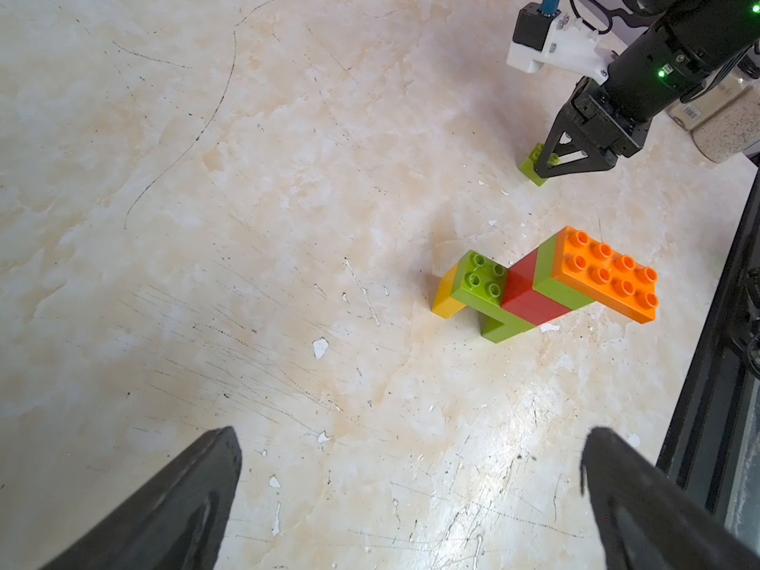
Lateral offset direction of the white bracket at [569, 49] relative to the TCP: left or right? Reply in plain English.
The white bracket at [569, 49] lies to the gripper's right.

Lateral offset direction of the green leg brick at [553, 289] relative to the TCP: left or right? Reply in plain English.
The green leg brick at [553, 289] lies to the gripper's right.

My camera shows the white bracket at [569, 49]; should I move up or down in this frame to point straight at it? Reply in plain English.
As shown by the wrist cam, the gripper reaches the white bracket at [569, 49] in aim by moving up.

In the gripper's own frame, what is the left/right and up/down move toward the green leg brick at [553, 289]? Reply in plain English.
Aligning the claw with the green leg brick at [553, 289] in the end effector's frame takes 0.091 meters to the right and 0.039 meters down.

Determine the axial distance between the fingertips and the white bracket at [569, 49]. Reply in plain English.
Along the tool axis, the white bracket at [569, 49] sits beyond the tool tip by 0.305 meters.

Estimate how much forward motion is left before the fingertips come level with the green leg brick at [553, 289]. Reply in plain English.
The approach depth from the fingertips to the green leg brick at [553, 289] is about 0.127 meters.

